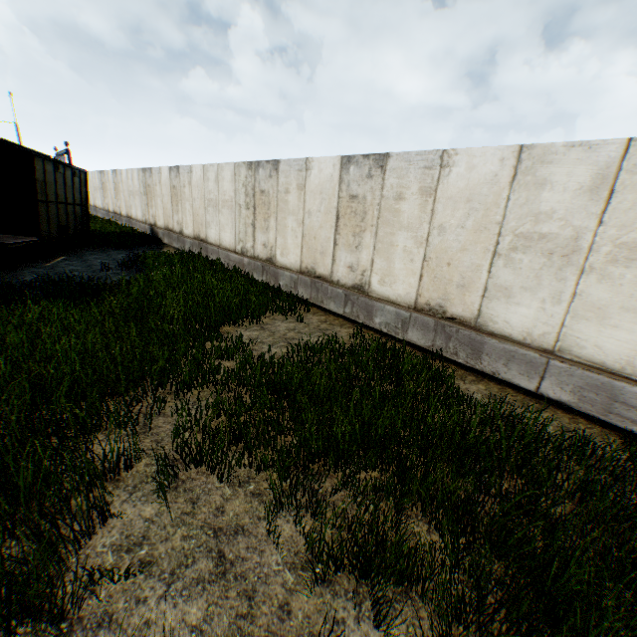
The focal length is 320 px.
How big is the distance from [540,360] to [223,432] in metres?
4.81

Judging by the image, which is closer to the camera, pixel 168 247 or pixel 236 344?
pixel 236 344

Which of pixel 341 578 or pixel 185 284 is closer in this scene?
pixel 341 578

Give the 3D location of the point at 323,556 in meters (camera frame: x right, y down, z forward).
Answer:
(0.05, 1.97, 2.64)

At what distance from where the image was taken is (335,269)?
7.96 metres

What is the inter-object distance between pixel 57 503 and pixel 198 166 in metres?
12.6

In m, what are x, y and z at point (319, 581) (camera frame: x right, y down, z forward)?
(0.01, 2.02, 2.45)

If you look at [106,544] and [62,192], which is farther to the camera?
[62,192]

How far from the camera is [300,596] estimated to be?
7.74ft

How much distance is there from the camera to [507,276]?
16.9 feet

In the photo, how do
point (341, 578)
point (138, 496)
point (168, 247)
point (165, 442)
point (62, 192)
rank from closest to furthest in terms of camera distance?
1. point (341, 578)
2. point (138, 496)
3. point (165, 442)
4. point (62, 192)
5. point (168, 247)

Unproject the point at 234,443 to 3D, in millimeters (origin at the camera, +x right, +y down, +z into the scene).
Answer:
(-968, 1437, 3664)

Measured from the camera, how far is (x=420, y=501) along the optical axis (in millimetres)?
3193

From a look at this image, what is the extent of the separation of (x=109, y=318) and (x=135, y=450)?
375 centimetres

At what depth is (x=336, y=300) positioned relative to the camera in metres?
8.06

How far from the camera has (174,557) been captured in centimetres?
254

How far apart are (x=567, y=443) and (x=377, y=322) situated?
3.97m

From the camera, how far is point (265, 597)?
2336 millimetres

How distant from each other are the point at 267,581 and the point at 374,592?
810 millimetres

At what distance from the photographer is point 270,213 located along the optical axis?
31.4 feet

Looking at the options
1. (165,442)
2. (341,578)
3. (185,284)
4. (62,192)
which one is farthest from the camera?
(62,192)

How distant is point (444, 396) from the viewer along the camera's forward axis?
4.65 m

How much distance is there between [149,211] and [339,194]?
14581 mm
